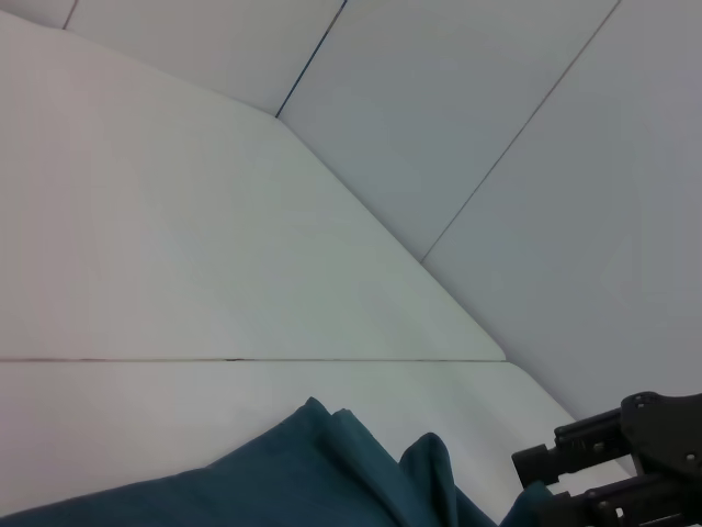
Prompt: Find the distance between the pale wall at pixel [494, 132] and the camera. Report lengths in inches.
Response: 34.8

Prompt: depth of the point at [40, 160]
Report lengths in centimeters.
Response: 54.4

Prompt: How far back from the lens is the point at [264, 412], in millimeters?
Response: 441

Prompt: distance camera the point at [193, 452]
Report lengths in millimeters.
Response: 374

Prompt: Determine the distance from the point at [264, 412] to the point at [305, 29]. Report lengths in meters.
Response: 0.758

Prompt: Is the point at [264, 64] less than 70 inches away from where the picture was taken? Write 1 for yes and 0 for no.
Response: 1

